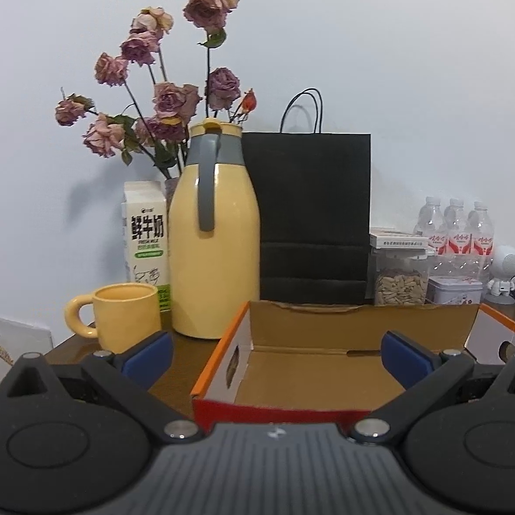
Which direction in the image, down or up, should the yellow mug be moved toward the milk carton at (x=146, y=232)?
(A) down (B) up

(B)

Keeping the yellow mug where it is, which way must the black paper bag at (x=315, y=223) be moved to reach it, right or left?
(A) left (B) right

(A)

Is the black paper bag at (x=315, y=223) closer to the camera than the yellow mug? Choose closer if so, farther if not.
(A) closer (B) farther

(B)

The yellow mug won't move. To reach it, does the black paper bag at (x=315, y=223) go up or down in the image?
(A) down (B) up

(A)

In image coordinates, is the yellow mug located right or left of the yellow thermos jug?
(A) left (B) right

(A)

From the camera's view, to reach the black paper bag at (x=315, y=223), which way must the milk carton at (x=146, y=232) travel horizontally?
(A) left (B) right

(B)

